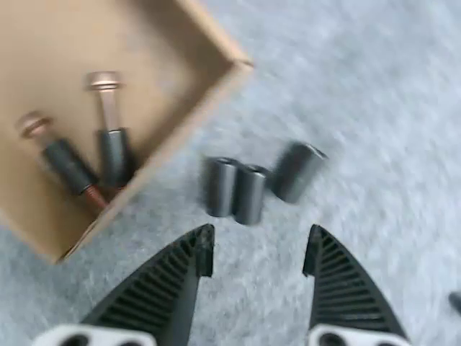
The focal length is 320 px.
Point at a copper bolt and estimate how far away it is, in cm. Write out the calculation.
Pixel: (104, 82)
Edge pixels: (105, 71), (105, 129)
Apparent size = 129 - 71 = 58 px
True size ≈ 3.5 cm
Distance = focal length * true size / apparent size = 320 * 3.5 / 58 = 19.3 cm
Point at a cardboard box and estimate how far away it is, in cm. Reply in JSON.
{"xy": [178, 63], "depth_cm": 19.2}
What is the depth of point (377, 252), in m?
0.203
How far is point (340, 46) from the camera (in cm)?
17.7
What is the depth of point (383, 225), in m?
0.198
